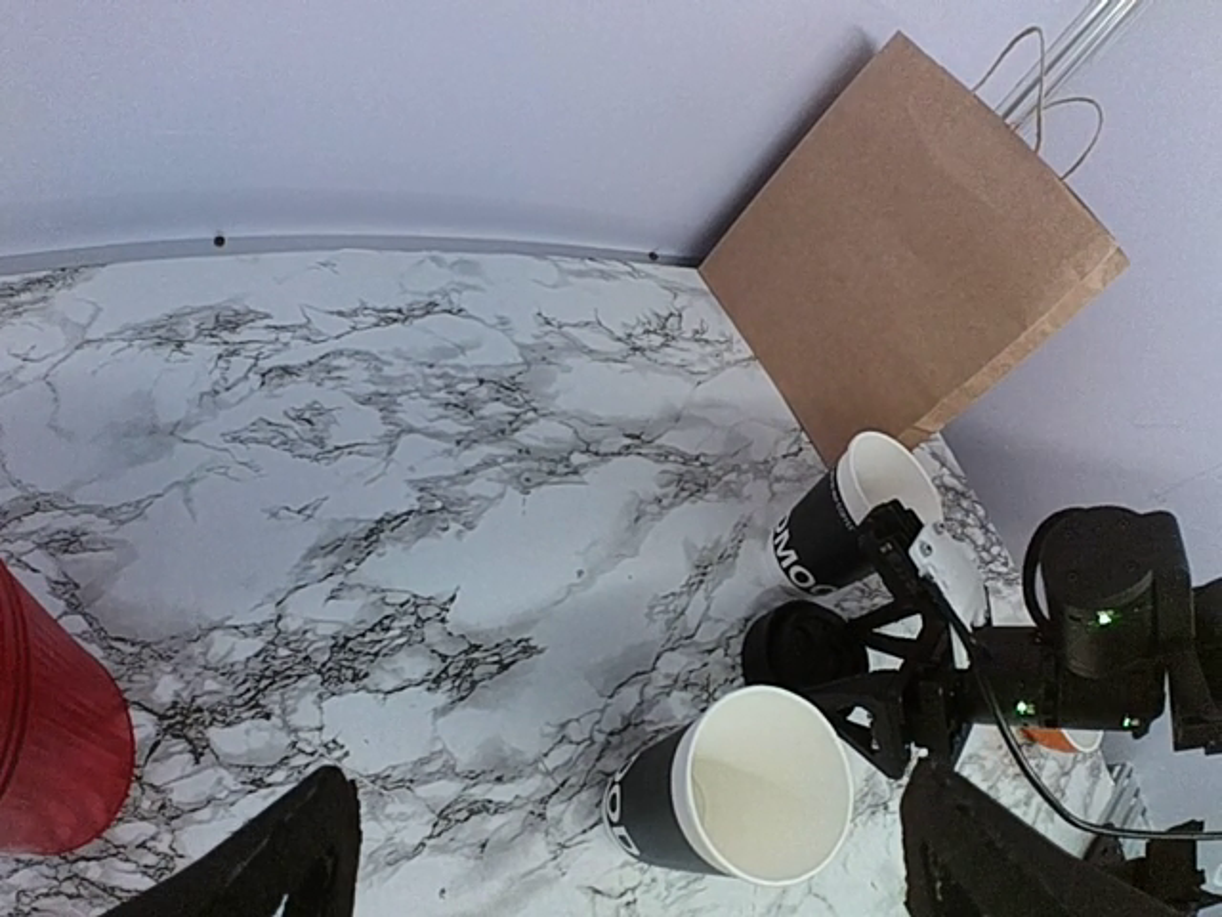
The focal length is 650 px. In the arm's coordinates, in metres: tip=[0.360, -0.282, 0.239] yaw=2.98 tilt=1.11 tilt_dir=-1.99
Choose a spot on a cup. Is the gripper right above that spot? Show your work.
Cup: at (745, 793)
Going straight down, the gripper lands at: (409, 838)
Offset right in the picture ≈ 0.149 m
Offset up in the picture ≈ 0.027 m
Picture right, in the arm's axes = (cos(yaw), sin(yaw)) = (cos(2.98), sin(2.98)) = (-0.987, 0.161)
Picture up, in the arm's axes = (-sin(yaw), cos(yaw)) = (-0.161, -0.987)
Move = offset right × picture right + offset up × picture up = 0.149 × (-0.987, 0.161) + 0.027 × (-0.161, -0.987) = (-0.151, -0.003) m
New position = tip + move = (0.360, -0.282) + (-0.151, -0.003) = (0.209, -0.285) m
Distance to move = √((-0.151)² + (-0.003)²) = 0.151 m
Lined up (within 0.02 m)? 0.151 ≥ 0.02, so no
